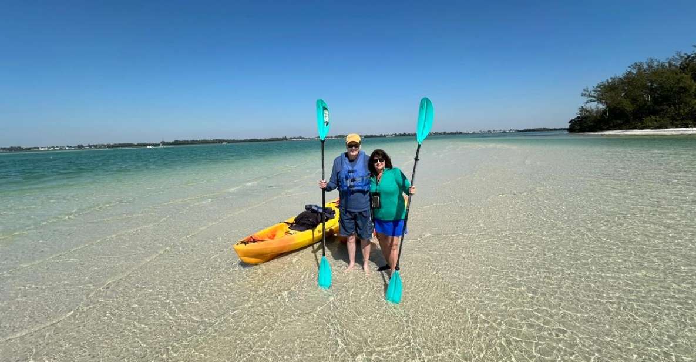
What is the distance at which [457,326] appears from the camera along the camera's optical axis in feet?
11.4

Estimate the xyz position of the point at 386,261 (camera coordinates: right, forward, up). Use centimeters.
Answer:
(69, 488, -142)

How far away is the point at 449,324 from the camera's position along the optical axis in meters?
3.52

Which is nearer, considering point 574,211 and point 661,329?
point 661,329

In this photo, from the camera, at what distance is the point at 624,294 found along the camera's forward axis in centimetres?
384

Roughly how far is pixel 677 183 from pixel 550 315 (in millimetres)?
10096

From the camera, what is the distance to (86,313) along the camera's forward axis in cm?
416

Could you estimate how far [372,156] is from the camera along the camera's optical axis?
13.5 feet

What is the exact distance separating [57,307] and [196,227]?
3.56 meters

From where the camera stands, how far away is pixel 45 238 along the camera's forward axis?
23.7ft

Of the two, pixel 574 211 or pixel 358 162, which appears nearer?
pixel 358 162

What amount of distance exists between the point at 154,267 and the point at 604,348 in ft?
23.5

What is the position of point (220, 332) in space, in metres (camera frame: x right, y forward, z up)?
(-1.67, 3.61, -1.99)

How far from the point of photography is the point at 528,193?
31.3ft

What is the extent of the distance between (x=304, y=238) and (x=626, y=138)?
48599 mm

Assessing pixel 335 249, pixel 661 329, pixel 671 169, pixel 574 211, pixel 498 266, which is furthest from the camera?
pixel 671 169

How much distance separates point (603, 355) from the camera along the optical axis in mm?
2951

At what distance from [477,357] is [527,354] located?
0.55m

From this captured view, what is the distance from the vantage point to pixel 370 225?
173 inches

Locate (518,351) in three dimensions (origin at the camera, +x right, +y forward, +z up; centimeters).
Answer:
(190, 307, -189)

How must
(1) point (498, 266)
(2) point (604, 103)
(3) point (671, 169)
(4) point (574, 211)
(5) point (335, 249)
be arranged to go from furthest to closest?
(2) point (604, 103)
(3) point (671, 169)
(4) point (574, 211)
(5) point (335, 249)
(1) point (498, 266)

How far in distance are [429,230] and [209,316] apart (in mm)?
4962

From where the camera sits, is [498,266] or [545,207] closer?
[498,266]
